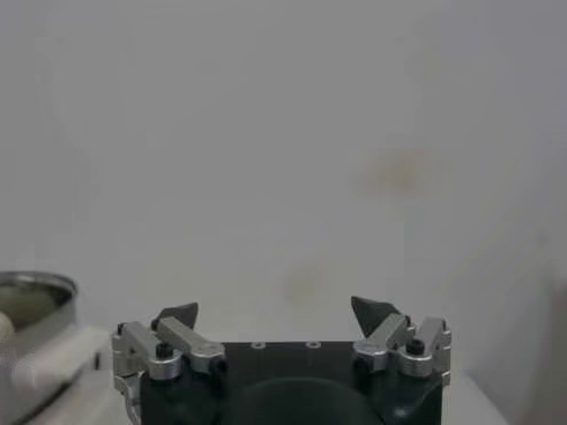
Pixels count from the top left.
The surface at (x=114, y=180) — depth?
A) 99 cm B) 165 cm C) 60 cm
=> C)
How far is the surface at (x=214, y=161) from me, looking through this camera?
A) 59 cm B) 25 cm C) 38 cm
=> A)
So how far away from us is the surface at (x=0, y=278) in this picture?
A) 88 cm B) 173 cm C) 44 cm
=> C)
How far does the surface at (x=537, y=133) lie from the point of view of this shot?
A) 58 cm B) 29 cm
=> A)
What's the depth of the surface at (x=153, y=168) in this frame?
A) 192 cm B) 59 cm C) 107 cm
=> B)
